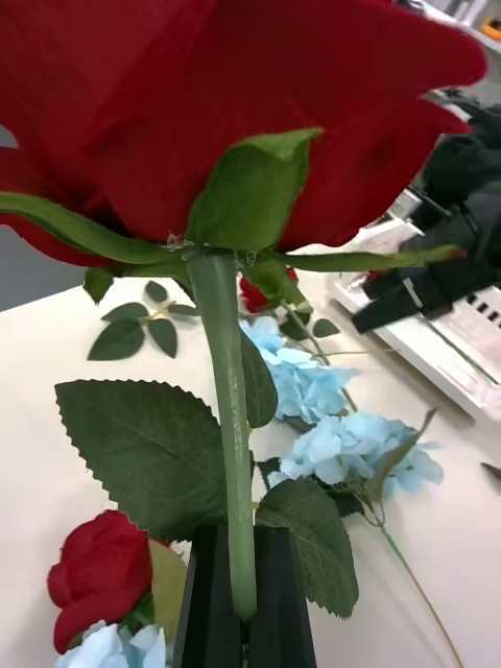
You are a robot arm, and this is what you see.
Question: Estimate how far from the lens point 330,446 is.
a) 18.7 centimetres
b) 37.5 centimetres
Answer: b

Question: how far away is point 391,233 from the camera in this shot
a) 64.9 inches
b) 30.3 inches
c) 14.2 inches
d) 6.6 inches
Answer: b

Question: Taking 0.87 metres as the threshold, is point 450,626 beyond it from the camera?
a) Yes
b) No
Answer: b

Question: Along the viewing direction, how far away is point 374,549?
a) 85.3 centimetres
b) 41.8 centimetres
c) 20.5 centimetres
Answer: b

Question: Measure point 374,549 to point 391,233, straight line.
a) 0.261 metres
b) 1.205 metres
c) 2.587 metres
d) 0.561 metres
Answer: d

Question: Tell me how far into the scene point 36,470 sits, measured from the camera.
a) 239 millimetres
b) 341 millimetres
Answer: b

